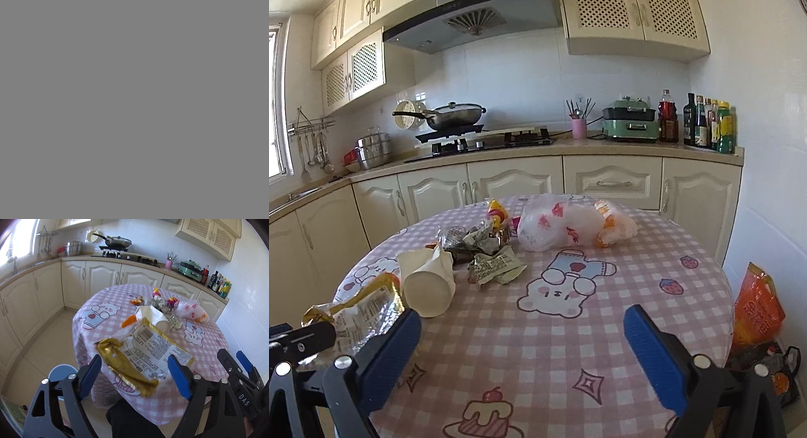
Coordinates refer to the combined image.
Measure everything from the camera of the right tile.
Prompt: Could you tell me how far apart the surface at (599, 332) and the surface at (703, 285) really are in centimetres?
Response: roughly 14.3 centimeters

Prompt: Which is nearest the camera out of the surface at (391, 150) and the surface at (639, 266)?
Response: Should be the surface at (639, 266).

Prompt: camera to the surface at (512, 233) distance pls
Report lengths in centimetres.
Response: Somewhere near 40.3 centimeters.

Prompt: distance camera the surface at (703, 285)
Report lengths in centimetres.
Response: Around 23.2 centimeters.

